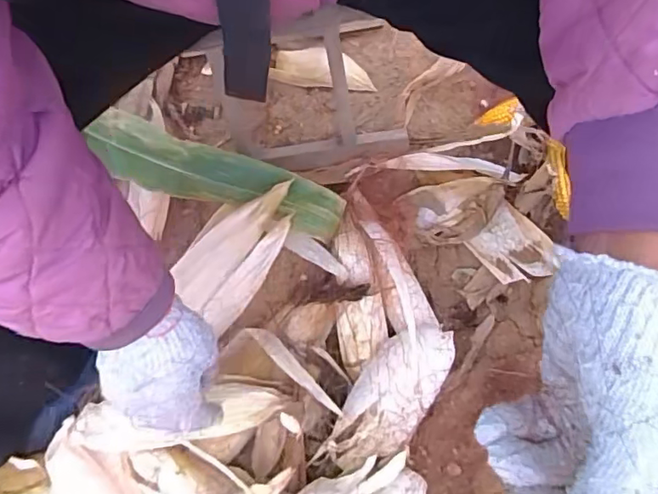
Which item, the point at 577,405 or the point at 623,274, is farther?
the point at 577,405

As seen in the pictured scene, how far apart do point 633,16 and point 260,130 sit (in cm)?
63.9

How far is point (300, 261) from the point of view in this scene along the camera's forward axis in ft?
2.416

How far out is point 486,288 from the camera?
71.6cm

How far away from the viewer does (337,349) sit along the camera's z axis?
2.282 ft

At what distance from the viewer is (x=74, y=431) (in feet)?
2.125

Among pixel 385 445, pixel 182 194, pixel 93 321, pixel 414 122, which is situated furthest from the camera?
pixel 414 122

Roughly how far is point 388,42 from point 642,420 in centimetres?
72.8

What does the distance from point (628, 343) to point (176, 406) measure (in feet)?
1.240

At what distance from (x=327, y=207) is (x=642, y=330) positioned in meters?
0.477

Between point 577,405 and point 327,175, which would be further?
point 327,175

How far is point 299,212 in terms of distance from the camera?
0.642 meters

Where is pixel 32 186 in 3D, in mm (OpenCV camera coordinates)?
(-158, -36, 321)

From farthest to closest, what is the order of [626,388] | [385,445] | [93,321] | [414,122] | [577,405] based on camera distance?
[414,122]
[385,445]
[93,321]
[577,405]
[626,388]

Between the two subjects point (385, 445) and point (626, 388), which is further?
point (385, 445)

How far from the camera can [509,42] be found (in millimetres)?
358

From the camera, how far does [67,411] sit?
656 millimetres

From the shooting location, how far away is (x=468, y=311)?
2.328 ft

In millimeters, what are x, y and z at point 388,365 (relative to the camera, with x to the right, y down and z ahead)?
(73, 131, 630)

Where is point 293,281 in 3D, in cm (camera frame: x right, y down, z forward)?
(-4.0, 4.0, 73.2)

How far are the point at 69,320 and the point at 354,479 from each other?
31.6 centimetres

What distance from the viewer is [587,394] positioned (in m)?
0.201

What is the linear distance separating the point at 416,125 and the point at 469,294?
256 millimetres
